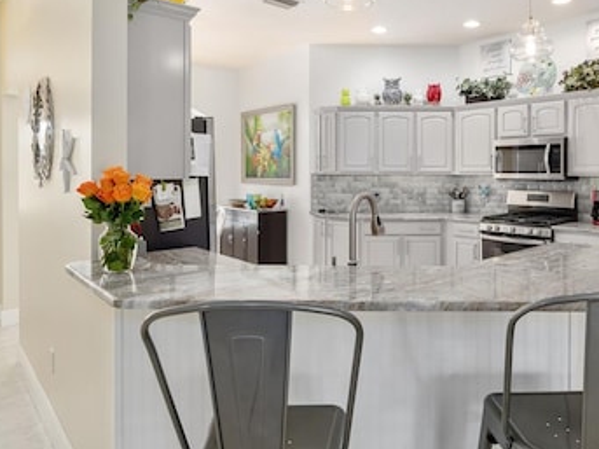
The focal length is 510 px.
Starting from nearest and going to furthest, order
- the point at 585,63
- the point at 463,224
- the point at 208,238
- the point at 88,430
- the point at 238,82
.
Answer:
the point at 88,430, the point at 208,238, the point at 585,63, the point at 463,224, the point at 238,82

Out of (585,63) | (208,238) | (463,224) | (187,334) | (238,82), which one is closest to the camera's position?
(187,334)

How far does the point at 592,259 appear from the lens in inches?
75.5

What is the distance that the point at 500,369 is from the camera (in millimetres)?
1641

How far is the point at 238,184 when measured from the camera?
7.52 m

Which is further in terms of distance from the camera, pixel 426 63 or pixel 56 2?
pixel 426 63

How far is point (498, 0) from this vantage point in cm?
406

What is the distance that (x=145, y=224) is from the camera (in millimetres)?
2672

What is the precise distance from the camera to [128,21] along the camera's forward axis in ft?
7.09

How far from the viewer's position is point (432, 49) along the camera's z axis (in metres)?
5.74

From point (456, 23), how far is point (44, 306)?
420 cm

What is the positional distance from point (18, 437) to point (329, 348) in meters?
2.08

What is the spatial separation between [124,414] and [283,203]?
15.8ft

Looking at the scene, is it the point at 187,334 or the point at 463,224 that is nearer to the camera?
the point at 187,334

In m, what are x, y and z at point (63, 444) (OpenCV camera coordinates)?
(-1.05, 0.99, 2.64)

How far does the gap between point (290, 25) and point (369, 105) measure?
123 centimetres

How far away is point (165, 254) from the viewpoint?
102 inches

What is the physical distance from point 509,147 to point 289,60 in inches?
117

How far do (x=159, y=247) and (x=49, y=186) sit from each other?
24.7 inches

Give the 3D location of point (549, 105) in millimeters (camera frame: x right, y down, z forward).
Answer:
(2399, -1138, 4477)

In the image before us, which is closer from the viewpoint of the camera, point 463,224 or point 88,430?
point 88,430

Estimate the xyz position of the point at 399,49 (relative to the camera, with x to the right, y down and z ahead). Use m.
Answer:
(1.20, -2.09, 5.79)

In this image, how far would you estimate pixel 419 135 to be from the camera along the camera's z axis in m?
5.56
